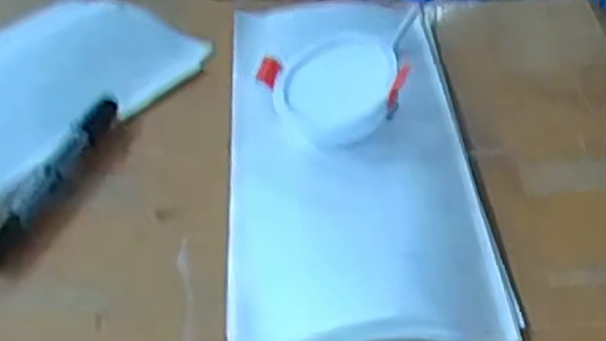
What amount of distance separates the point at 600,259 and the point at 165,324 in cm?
21.7

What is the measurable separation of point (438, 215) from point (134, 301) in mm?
154

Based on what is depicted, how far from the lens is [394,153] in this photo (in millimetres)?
482

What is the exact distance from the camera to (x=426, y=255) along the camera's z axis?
0.42 metres

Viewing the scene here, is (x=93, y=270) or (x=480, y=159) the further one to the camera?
(x=480, y=159)

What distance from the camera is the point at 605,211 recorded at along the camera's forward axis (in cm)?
46.9

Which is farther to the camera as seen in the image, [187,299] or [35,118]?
[35,118]

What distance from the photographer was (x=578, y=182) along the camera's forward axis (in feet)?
1.61

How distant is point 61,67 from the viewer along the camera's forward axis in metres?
0.54

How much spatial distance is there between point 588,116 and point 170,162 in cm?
25.5

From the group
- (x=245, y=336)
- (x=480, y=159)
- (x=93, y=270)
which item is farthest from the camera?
(x=480, y=159)

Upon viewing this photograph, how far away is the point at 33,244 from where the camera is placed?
45.0 cm

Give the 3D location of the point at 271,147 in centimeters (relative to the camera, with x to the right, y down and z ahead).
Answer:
(-1.8, -1.3, 50.2)

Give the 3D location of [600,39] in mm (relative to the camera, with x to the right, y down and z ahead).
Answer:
(212, -94, 614)

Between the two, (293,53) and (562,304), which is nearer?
(562,304)

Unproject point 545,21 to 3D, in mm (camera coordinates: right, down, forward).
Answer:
(175, -108, 627)

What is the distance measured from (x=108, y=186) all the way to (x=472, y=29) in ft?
0.93

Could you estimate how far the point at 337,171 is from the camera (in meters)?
0.48

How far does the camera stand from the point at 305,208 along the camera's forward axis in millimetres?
457

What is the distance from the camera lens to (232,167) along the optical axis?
500 mm

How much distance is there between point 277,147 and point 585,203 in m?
0.17

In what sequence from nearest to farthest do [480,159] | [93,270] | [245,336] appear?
[245,336] → [93,270] → [480,159]

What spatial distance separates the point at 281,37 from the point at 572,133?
0.19m
